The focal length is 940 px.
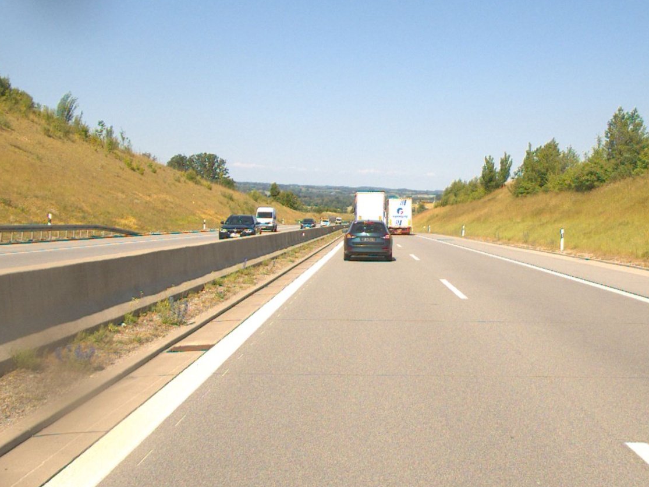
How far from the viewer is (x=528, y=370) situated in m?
9.66

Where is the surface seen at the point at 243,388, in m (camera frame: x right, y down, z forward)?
(-0.72, 1.25, 8.58)

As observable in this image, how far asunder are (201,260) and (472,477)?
14.5 m

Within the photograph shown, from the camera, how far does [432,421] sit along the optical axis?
7.22 meters

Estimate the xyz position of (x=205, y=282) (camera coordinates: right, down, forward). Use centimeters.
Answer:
(-236, 74, 1906)

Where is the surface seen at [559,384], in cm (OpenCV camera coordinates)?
(223, 127, 882)

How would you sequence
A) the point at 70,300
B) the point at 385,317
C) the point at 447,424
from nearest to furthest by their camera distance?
the point at 447,424
the point at 70,300
the point at 385,317

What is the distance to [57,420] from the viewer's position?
7.49 meters

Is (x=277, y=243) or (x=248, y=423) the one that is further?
(x=277, y=243)

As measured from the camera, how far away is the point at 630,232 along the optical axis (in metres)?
43.8

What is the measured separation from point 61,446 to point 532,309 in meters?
11.1

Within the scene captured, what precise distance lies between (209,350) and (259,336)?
4.32 ft

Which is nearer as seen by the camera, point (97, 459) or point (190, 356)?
point (97, 459)

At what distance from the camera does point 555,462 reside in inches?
235

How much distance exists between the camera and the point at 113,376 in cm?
927

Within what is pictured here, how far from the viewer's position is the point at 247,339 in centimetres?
1198

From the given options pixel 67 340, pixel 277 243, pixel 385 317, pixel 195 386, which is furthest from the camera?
pixel 277 243

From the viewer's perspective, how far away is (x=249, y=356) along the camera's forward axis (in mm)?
10547

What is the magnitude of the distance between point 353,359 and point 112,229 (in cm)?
5381

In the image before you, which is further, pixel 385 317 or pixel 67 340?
pixel 385 317

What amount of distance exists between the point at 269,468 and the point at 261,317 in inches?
352

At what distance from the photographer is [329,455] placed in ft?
20.2

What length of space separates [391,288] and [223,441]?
14.5 m
